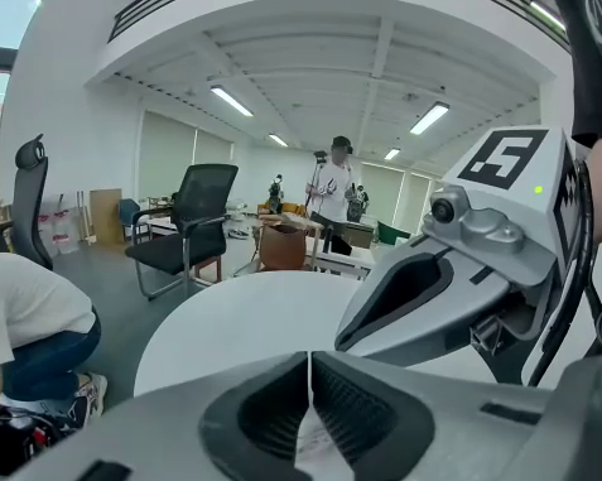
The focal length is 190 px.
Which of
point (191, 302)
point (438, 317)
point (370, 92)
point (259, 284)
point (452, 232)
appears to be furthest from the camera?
point (370, 92)

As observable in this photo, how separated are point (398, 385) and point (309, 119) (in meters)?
4.965

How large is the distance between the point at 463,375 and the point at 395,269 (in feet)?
0.804

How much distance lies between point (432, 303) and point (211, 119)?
19.380 ft

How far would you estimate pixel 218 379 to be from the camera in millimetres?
66

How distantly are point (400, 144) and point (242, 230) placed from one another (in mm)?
4573

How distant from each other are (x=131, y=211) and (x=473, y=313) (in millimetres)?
4147

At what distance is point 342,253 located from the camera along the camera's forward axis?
57.97 inches

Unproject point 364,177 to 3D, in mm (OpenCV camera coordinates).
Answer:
(1733, -1774, 5067)

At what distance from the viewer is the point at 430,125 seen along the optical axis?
2.912 metres

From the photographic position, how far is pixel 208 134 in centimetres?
457.3

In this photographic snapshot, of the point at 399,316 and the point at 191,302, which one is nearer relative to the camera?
the point at 399,316

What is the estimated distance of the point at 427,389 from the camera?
5.0 cm

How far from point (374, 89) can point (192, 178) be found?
2.533m

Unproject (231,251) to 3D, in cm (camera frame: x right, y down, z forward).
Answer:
(-119.3, 18.4, 317.6)

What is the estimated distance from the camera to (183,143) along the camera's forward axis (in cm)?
393.0

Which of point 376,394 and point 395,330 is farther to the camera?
point 395,330

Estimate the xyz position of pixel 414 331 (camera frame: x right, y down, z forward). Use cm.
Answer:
(5.8, 4.5, 8.1)

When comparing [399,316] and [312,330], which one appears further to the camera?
[312,330]

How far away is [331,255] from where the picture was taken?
127.6 cm

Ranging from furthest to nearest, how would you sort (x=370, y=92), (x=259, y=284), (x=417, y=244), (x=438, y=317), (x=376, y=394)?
(x=370, y=92) → (x=259, y=284) → (x=417, y=244) → (x=438, y=317) → (x=376, y=394)

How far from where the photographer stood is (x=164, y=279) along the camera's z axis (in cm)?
153.0

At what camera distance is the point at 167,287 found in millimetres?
1355
